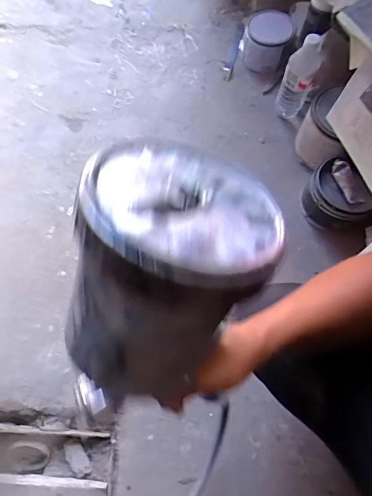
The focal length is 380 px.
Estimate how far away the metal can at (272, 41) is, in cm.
104.8
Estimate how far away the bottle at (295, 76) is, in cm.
92.2
